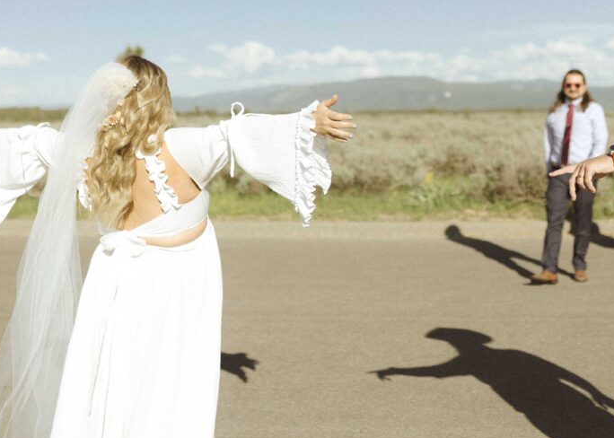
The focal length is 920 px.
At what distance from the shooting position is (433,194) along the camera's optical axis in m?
14.6

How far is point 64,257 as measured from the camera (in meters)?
3.63

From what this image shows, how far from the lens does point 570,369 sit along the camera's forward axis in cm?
645

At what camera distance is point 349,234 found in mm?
12595

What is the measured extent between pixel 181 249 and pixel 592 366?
152 inches

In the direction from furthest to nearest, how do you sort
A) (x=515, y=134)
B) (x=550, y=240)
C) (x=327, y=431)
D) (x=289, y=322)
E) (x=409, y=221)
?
1. (x=515, y=134)
2. (x=409, y=221)
3. (x=550, y=240)
4. (x=289, y=322)
5. (x=327, y=431)

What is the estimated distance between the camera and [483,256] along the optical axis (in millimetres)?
11027

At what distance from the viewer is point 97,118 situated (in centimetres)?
355

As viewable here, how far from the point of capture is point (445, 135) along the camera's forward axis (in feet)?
120

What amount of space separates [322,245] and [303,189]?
26.6ft

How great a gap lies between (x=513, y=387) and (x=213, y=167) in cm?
322

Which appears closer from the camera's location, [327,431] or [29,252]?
[29,252]

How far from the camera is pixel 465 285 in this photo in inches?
367

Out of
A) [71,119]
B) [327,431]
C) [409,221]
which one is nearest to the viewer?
[71,119]

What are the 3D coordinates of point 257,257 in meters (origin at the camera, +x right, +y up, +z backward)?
(-0.59, -0.46, -11.06)

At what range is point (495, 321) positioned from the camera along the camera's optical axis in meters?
7.84

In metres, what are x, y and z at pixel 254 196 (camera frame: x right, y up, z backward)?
(-0.91, 0.40, -16.17)

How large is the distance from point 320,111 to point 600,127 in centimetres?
643

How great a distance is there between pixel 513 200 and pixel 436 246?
9.91 ft

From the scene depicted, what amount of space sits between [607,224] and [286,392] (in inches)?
316

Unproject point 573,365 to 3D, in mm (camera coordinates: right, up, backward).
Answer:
(1905, -1051, -6536)

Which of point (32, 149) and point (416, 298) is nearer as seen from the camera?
point (32, 149)

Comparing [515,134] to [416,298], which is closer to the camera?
[416,298]
